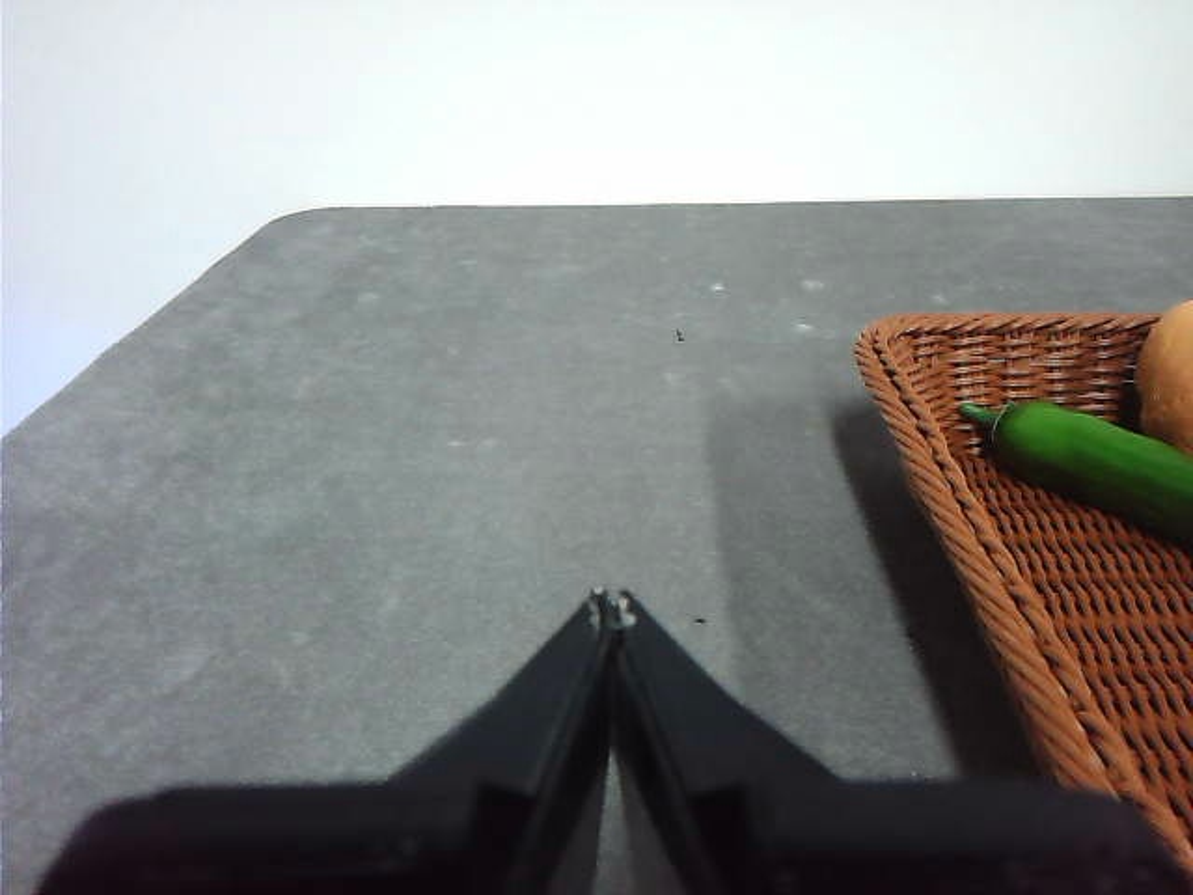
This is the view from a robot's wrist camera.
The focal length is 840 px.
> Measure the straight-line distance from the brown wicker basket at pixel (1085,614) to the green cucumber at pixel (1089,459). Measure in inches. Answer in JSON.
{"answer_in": 2.7}
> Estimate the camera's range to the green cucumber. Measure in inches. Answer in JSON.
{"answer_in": 12.7}
